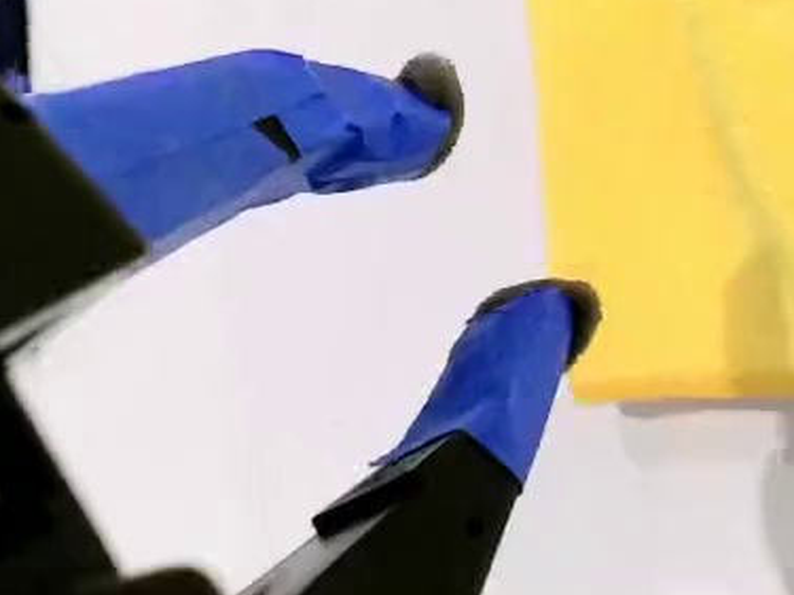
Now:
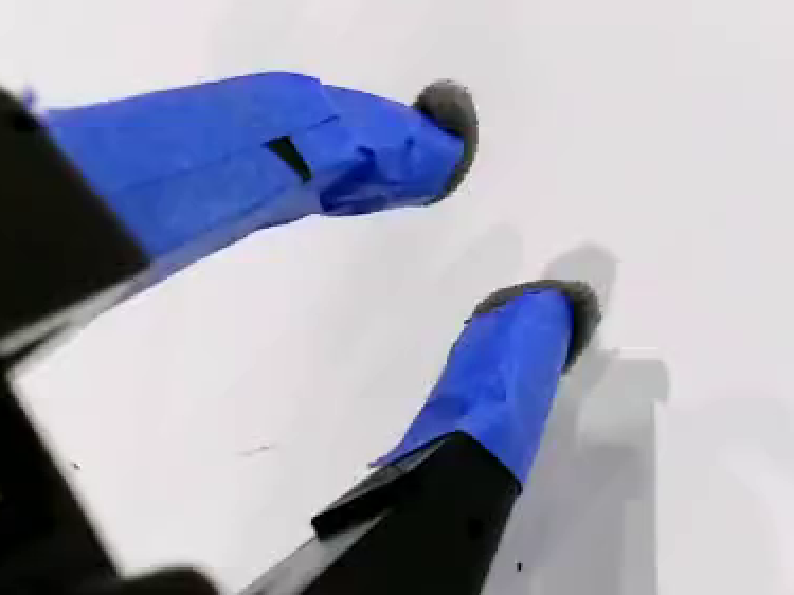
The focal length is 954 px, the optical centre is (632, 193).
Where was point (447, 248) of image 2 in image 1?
out of view
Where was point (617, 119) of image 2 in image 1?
out of view
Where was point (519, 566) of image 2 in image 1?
out of view
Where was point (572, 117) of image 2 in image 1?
out of view
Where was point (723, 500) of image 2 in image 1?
out of view
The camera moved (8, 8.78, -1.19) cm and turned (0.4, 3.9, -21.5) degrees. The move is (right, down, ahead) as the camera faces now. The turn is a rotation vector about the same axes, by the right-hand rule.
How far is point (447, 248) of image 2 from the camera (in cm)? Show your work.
In image 1: out of view, so can't triangulate
Depth by eye ≈ 20.7 cm
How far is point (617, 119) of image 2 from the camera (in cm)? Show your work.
In image 1: out of view, so can't triangulate
Depth by eye ≈ 18.9 cm
